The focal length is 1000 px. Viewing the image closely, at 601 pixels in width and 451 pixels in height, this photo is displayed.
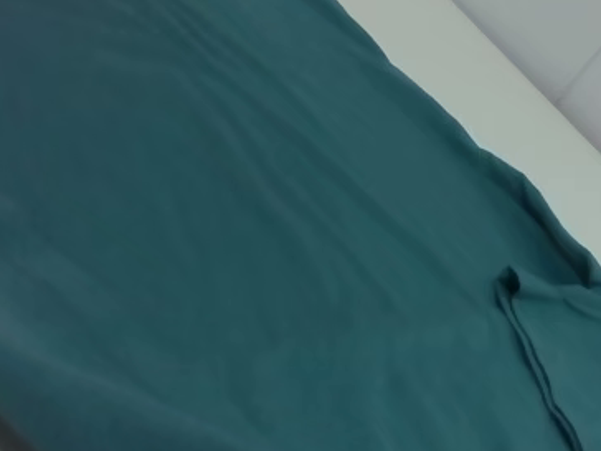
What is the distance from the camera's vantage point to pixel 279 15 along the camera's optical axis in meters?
0.715

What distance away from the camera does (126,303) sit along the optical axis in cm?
33.6

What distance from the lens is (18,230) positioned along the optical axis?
0.339 meters

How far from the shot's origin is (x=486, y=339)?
0.480 meters

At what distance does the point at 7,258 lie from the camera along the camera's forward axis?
323 mm

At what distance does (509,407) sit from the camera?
43.8 centimetres

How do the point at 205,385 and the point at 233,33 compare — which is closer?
the point at 205,385

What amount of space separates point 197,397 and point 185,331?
0.102 feet

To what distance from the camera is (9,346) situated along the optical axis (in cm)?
28.3

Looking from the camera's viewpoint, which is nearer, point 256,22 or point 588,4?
point 256,22

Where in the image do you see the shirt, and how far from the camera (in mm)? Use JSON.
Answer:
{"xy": [180, 205], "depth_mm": 411}

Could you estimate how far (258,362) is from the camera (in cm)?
35.5

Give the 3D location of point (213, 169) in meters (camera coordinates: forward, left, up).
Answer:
(0.457, 0.039, 0.025)

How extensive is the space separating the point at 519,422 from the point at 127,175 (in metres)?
0.196

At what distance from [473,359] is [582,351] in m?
0.113

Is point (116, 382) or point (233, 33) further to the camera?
point (233, 33)

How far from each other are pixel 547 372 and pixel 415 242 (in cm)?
9.7

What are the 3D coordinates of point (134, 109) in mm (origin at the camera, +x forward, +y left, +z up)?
(459, 74, 51)
